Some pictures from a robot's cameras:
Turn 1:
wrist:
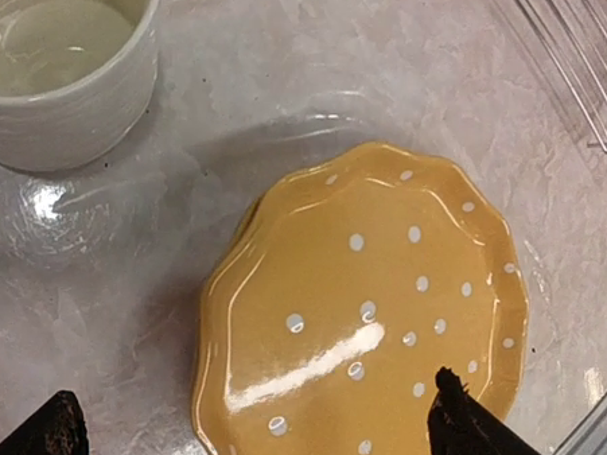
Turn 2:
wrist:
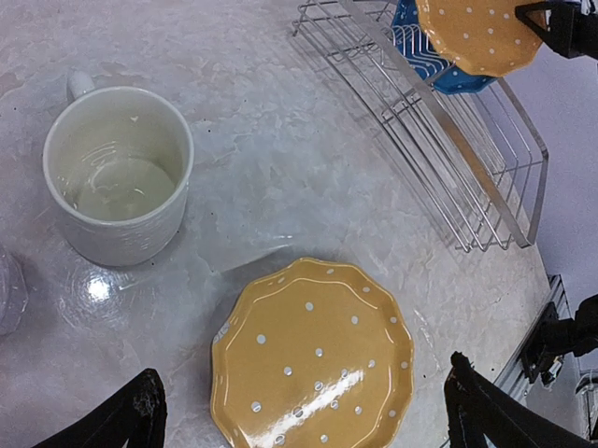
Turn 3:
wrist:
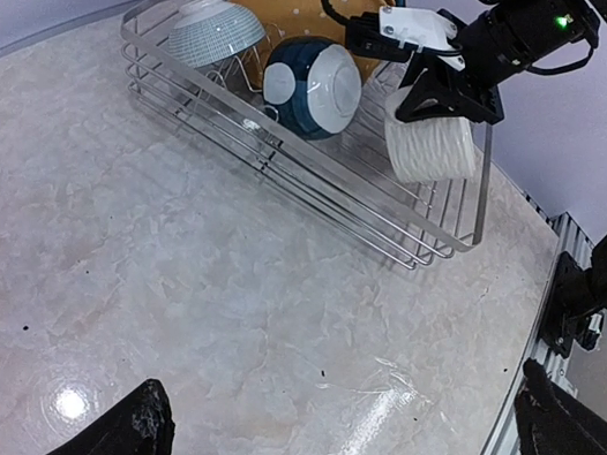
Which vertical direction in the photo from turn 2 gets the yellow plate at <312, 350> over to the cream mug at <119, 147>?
Up
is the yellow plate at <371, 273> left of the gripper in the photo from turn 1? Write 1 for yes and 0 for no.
0
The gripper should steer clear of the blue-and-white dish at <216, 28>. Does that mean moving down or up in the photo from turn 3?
Down
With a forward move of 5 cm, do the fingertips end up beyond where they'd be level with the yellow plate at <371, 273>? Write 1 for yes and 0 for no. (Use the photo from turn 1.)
0
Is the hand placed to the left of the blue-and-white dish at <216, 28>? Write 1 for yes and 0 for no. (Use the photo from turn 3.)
0
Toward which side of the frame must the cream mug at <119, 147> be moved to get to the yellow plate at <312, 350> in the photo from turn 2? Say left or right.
Right
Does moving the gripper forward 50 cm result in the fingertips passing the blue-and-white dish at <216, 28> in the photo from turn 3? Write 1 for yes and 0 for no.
1
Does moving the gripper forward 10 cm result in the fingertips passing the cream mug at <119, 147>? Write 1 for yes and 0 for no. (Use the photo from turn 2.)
0
